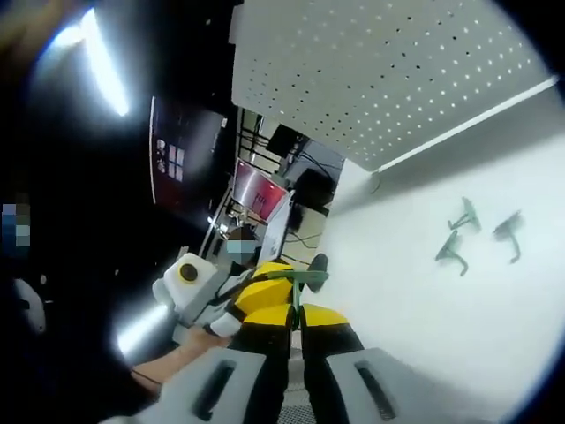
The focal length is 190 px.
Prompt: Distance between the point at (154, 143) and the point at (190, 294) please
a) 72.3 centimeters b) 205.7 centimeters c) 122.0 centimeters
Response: a

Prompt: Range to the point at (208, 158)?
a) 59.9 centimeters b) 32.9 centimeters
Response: a

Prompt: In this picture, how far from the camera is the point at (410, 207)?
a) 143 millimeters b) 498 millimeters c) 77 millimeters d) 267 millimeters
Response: d

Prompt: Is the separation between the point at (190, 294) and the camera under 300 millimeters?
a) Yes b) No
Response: a

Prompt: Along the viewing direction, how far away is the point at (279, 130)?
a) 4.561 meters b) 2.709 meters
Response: b

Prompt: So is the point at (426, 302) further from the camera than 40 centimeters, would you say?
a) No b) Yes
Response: a

